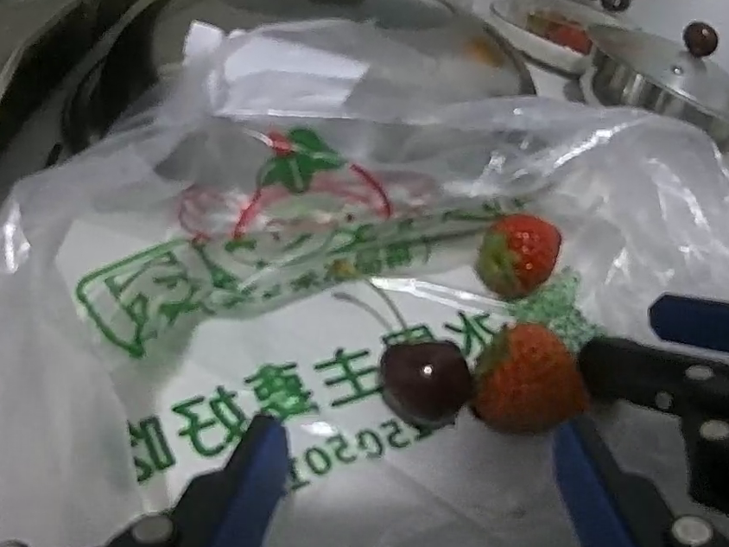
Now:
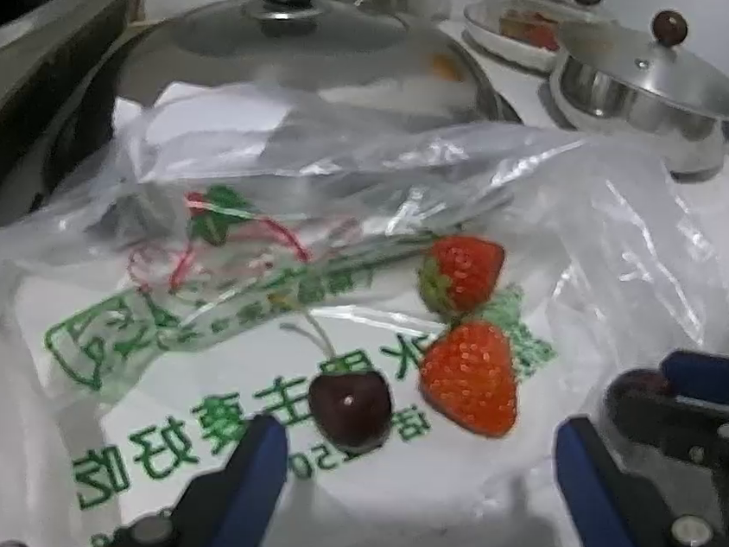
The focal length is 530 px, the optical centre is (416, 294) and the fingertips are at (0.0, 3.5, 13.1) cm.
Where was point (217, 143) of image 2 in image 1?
[298, 85]
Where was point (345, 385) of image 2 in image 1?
[422, 355]
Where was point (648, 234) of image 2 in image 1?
[701, 215]
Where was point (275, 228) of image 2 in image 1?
[362, 177]
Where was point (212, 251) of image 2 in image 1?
[288, 199]
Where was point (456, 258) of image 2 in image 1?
[521, 235]
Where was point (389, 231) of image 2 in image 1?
[473, 192]
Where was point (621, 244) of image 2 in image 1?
[675, 226]
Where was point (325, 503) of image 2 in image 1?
[396, 483]
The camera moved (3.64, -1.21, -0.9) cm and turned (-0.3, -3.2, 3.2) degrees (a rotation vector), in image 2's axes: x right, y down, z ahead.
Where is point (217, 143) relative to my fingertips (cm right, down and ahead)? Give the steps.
In image 1: (298, 85)
Lens distortion: too large to triangulate
Depth ≈ 17.4 cm
Right of the camera ≈ -7.1 cm
Down from the camera ≈ -5.4 cm
From the fingertips = (right, down, depth) − fingertips = (-7.1, -5.4, 17.4) − (0.0, 3.5, 13.1) = (-7.1, -8.9, 4.3) cm
Is that point where the fingertips would close? no
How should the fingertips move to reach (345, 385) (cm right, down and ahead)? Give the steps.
In image 1: (422, 355)
Lens distortion: small
Corrected for the turn = (422, 355) rotated by (0.3, 3.2, -3.2) degrees = (455, 351)
Disparity in x = 455 − 345 = 110 px
Pixels from centre = 455 − 416 = 39 px
Depth = (focal length × move right − pixels from centre × move ahead) / disparity = (530 × 3.64 − 39 × (-0.9)) / 110 = (1929.2 − (-35.1)) / 110 = 1964.3 / 110 = 17.9 cm
Right of the camera = (x − centre x) × depth / focal length = (345 − 416) × 17.9 / 530 = -2.4 cm
Down from the camera = (y − centre y) × depth / focal length = (385 − 294) × 17.9 / 530 = 3.1 cm
From the fingertips = (right, down, depth) − fingertips = (-2.4, 3.1, 17.9) − (0.0, 3.5, 13.1) = (-2.4, -0.4, 4.8) cm
Is that point where the fingertips would close? no
